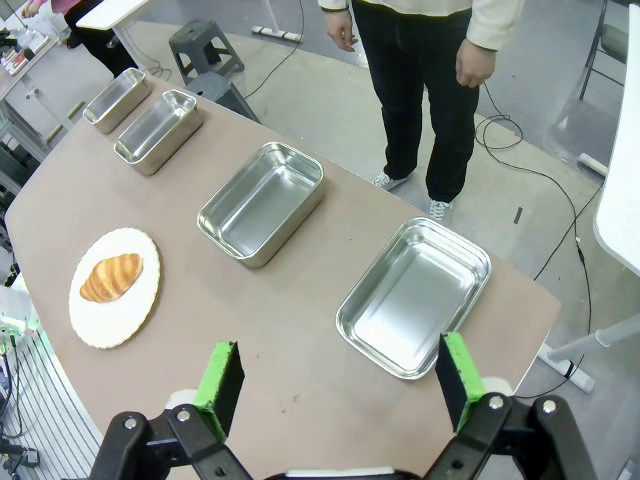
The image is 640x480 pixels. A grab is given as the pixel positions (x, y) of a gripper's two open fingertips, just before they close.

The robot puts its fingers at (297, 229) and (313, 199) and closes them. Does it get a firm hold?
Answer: No

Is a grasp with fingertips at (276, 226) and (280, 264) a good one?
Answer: Yes

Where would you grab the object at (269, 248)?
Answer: [[295, 202], [315, 225]]

